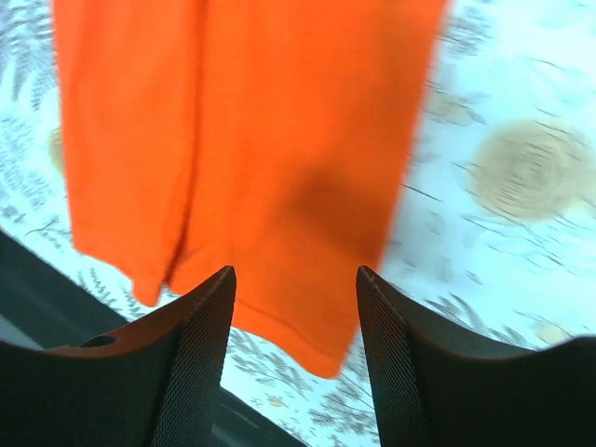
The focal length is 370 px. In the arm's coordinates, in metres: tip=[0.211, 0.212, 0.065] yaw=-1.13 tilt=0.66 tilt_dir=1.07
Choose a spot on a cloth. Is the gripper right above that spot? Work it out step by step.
Cloth: at (238, 130)
Spot straight below the gripper: (335, 233)
Gap right in the picture ≈ -0.053 m
Gap up in the picture ≈ 0.051 m
Picture right, in the arm's axes = (cos(yaw), sin(yaw)) = (cos(-1.13), sin(-1.13)) = (0.427, -0.904)
Picture up, in the arm's axes = (-sin(yaw), cos(yaw)) = (0.904, 0.427)
Move = gap right × picture right + gap up × picture up = -0.053 × (0.427, -0.904) + 0.051 × (0.904, 0.427) = (0.023, 0.070) m
New position = tip + move = (0.211, 0.212) + (0.023, 0.070) = (0.234, 0.282) m
Distance to move = √(0.023² + 0.070²) = 0.074 m
Lined up (within 0.02 m)? 0.074 ≥ 0.02, so no
